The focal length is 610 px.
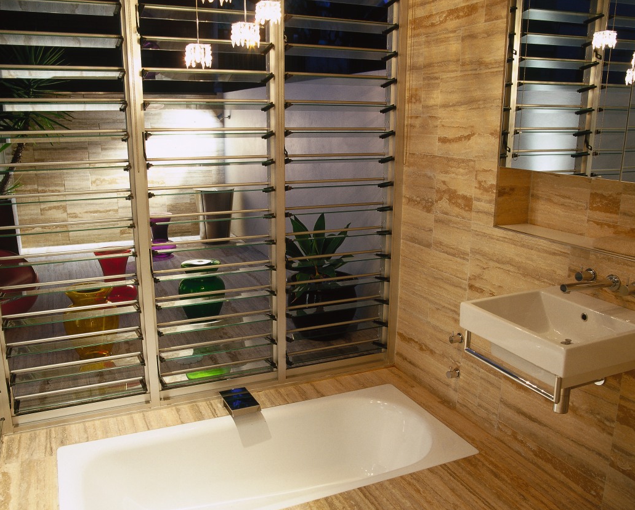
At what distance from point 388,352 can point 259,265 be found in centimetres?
99

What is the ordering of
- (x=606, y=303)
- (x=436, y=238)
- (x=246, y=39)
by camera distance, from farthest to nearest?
(x=436, y=238)
(x=246, y=39)
(x=606, y=303)

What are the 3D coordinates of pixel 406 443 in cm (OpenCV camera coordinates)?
(44, 94, 301)

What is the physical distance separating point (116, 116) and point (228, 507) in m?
1.92

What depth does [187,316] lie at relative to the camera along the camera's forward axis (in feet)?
10.8

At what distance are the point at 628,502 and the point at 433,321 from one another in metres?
1.28

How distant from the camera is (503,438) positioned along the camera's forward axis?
2.81 metres

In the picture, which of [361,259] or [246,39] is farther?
[361,259]

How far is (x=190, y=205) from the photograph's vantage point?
10.0 feet

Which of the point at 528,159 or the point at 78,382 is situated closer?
the point at 528,159

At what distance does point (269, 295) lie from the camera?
11.0 feet

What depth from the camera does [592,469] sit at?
238 centimetres

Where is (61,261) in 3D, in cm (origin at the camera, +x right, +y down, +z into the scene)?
(-120, 3, 283)

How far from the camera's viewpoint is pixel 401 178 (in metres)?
3.45

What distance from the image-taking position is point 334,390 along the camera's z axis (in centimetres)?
333

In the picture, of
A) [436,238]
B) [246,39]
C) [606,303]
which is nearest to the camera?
[606,303]

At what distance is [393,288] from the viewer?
3.56m

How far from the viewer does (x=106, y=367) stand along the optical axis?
3146 mm

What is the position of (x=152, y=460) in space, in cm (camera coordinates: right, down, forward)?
(-76, 95, 278)

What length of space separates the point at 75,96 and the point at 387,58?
164 cm

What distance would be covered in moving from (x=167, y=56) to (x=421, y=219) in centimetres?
154

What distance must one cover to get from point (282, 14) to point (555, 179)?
60.8 inches

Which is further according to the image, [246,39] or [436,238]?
[436,238]
